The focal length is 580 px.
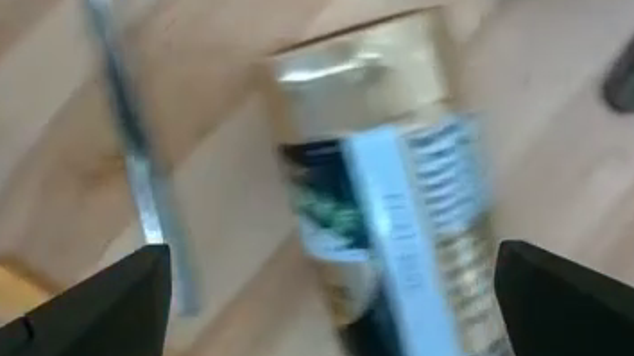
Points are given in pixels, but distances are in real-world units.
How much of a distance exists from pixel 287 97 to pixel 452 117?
0.04 meters

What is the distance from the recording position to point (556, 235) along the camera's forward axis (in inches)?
9.06

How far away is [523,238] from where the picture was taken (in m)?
0.23

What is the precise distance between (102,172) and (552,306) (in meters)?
0.15

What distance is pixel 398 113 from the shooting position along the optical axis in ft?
0.48

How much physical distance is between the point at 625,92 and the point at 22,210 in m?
0.22

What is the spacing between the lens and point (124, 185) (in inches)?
7.55

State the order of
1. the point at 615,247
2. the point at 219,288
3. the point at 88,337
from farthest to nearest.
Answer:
the point at 615,247 → the point at 219,288 → the point at 88,337

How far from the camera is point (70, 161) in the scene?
0.19 metres

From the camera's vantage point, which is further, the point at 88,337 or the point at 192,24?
the point at 192,24

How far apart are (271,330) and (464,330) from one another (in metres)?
0.08

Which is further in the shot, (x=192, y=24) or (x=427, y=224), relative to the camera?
(x=192, y=24)

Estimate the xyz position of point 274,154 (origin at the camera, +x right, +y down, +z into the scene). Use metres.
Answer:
(-0.015, -0.008, 0.200)

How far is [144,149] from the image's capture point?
0.19 meters

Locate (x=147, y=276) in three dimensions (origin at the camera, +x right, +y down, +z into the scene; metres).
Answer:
(-0.027, 0.016, 0.091)

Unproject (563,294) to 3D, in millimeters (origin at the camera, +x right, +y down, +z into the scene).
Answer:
(36, 17, 88)

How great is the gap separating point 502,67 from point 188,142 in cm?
11.4

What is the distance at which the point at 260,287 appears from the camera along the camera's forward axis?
21.0 centimetres

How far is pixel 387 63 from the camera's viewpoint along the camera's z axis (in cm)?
14.4

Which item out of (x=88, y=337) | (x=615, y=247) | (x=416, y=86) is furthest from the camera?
(x=615, y=247)

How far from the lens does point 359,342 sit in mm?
169

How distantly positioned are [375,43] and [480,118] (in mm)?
84
